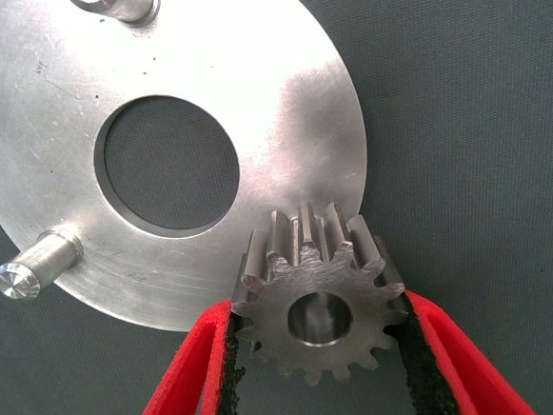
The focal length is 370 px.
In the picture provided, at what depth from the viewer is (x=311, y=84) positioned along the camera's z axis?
0.384ft

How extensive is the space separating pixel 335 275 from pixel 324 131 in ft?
0.191

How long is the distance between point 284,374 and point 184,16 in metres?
0.106

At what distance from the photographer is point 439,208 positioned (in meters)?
0.136

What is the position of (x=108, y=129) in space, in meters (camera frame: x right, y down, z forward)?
(-0.059, -0.027, 0.130)

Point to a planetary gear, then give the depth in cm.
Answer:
(319,306), 9.1 cm

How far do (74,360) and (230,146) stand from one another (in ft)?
0.411

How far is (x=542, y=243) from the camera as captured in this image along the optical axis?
141 millimetres

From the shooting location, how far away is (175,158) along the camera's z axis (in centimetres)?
13.3

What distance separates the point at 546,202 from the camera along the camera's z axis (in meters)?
0.135

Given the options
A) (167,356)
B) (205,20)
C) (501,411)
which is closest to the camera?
(501,411)

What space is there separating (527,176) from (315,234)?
0.097m

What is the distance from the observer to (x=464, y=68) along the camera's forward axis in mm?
120

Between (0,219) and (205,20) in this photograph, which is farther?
(0,219)

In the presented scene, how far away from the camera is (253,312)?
0.084 meters

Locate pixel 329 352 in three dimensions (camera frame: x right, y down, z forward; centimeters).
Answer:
(1.3, 3.6, 8.9)

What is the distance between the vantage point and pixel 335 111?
0.120 meters

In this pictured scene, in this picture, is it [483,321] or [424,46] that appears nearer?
[424,46]
